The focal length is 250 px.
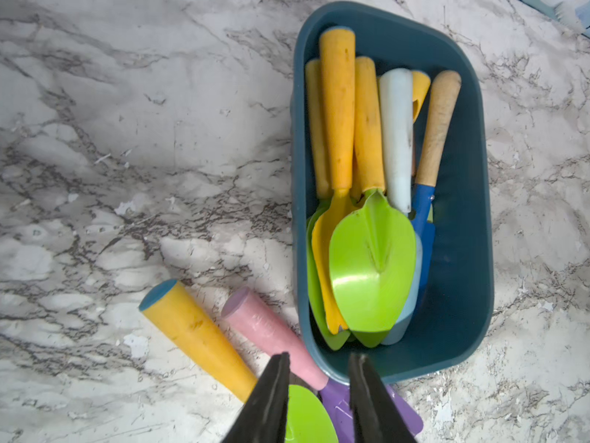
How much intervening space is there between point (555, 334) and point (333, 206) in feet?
1.191

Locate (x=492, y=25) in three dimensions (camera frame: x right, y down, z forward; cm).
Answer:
(25.8, -23.9, 30.2)

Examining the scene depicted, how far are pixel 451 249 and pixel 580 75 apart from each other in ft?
1.319

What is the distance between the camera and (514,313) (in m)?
0.277

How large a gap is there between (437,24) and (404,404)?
0.378m

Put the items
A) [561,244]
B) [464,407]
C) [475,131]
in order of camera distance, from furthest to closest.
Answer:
1. [561,244]
2. [464,407]
3. [475,131]

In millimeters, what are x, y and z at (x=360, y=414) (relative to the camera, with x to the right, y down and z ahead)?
(19, 53, 70)

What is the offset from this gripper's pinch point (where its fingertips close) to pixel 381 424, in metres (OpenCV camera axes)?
(0.012, -0.006, -0.036)

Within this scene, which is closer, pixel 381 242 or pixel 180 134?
pixel 381 242

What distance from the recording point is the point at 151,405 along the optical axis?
182mm

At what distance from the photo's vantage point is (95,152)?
0.610ft

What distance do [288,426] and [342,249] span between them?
0.472 ft

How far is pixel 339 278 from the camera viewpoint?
17.0 cm

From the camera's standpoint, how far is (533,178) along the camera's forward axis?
0.303 metres

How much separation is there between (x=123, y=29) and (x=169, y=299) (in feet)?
0.611

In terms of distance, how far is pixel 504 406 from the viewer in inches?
10.35

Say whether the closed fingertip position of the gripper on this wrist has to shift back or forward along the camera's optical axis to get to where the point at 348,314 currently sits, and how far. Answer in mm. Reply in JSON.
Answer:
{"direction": "forward", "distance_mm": 82}

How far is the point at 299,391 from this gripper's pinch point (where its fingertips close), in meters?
0.128

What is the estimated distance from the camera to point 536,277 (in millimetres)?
292

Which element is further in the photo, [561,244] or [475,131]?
[561,244]

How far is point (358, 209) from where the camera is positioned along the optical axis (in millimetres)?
180

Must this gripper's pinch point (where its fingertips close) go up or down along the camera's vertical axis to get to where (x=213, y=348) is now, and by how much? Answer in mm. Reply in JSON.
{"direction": "down", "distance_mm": 27}

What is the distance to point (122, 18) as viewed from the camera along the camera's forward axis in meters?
0.196

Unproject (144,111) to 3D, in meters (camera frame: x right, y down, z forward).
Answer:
(-0.109, -0.075, 0.195)

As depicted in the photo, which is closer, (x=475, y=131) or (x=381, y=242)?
(x=381, y=242)

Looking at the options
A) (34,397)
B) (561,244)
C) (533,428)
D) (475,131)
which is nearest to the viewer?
(34,397)
